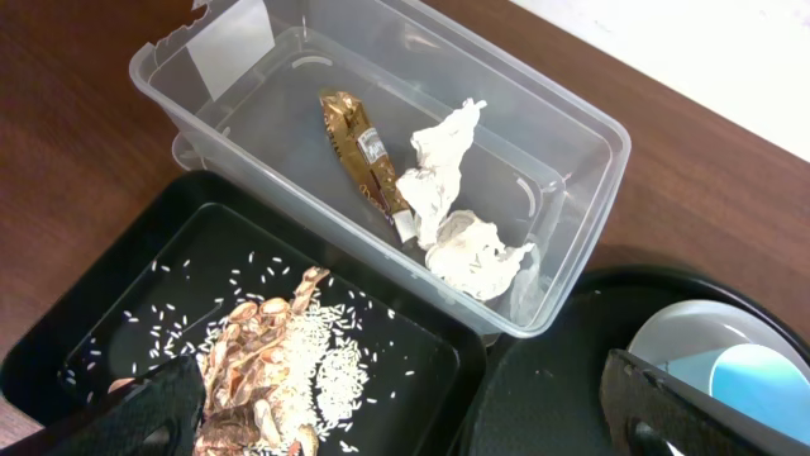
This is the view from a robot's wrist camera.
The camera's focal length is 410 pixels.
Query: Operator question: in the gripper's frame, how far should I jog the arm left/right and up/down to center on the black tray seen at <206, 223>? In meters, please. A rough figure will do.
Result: left 0.16 meters; down 0.07 meters
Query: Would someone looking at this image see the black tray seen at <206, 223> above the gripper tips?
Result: yes
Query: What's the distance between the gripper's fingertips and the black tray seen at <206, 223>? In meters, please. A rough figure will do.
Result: roughly 0.29 meters
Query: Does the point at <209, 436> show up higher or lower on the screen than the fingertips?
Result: lower
